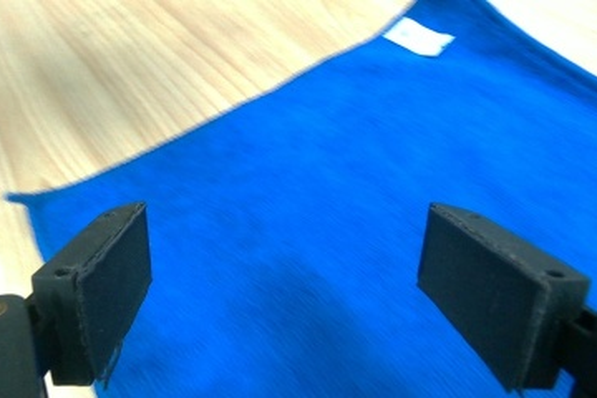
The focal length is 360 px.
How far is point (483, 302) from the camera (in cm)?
7.6
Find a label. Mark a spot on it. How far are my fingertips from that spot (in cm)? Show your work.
Where the fingertips would meet: at (281, 219), depth ≈ 11.2 cm
Label: at (418, 35), depth ≈ 24.3 cm
Ahead = object depth − fingertip depth = 24.3 − 11.2 = 13.1 cm
Right of the fingertips ≈ 10.4 cm
Down from the fingertips ≈ -11.7 cm
Total distance = √(ahead² + right² + down²) = √(13.1² + 10.4² + (-11.7)²) = 20.4 cm
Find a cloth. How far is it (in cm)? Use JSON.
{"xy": [317, 206], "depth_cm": 17.3}
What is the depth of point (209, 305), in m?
0.149
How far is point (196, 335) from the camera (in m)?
0.143
